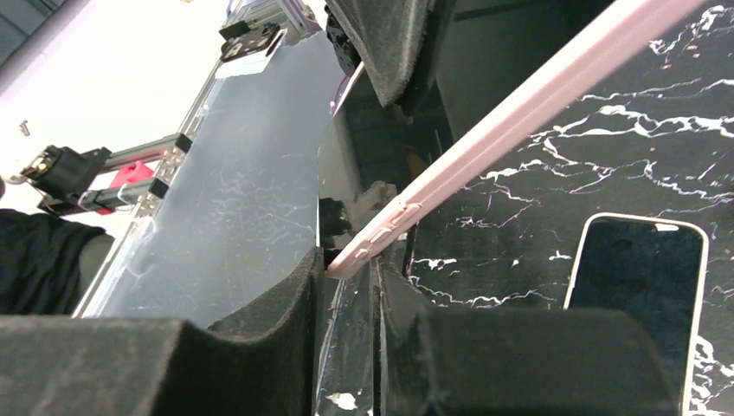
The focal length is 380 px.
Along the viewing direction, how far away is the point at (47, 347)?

roughly 3.2 centimetres

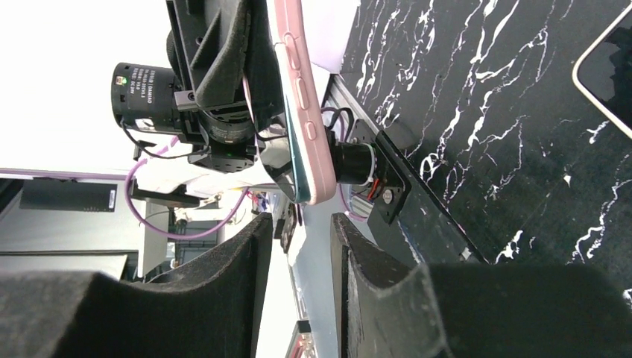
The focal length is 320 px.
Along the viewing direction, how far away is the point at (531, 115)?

roughly 25.1 centimetres

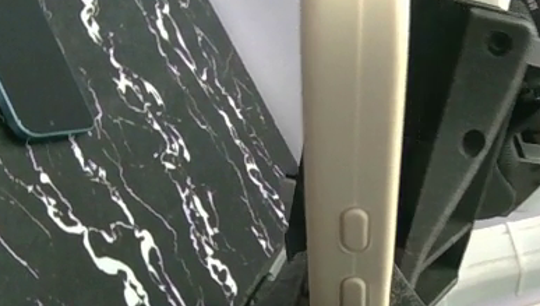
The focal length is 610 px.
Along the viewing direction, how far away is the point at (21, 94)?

roughly 40.4 centimetres

